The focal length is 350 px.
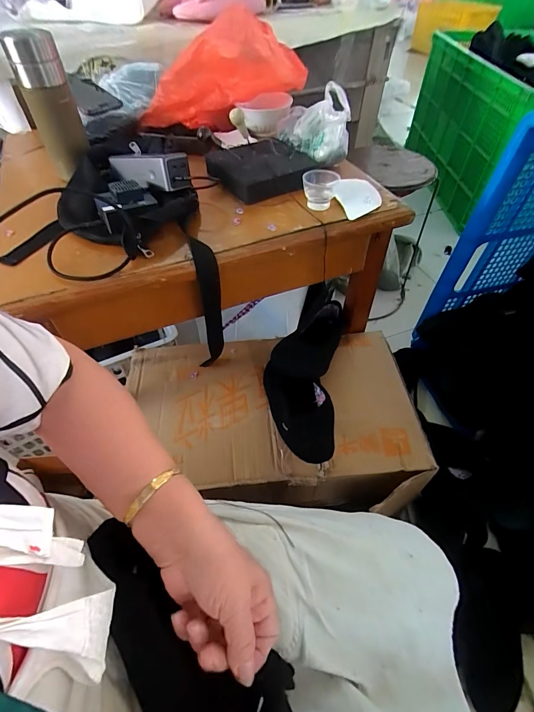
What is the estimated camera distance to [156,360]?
0.737 metres

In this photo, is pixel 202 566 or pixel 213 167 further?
pixel 213 167

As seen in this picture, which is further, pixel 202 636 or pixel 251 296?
pixel 251 296

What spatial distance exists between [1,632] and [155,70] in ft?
2.931

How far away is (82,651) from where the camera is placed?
203 millimetres

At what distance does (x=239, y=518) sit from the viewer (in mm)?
396

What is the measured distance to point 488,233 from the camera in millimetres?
773

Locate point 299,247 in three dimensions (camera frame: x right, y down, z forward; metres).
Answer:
(0.048, -0.162, 0.525)

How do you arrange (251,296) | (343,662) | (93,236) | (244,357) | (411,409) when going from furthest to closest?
(244,357)
(411,409)
(251,296)
(93,236)
(343,662)

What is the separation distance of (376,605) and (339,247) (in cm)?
46.4

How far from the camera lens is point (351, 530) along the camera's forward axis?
389 mm

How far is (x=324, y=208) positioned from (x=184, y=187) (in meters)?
0.220

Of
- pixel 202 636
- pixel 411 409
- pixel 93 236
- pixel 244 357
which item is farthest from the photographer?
pixel 244 357

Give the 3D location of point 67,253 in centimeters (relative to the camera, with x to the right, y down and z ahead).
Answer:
(-27.6, -14.2, 48.3)

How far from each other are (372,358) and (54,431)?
570 mm

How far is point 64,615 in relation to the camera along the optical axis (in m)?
0.198

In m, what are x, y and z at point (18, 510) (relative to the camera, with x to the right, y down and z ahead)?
(-0.141, 0.088, 0.198)

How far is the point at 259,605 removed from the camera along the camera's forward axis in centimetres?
28.8

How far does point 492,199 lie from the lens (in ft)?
2.315

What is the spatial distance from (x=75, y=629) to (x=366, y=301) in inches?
26.07

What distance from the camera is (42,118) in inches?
21.76

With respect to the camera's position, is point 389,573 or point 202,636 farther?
point 389,573

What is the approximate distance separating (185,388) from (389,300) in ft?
2.942
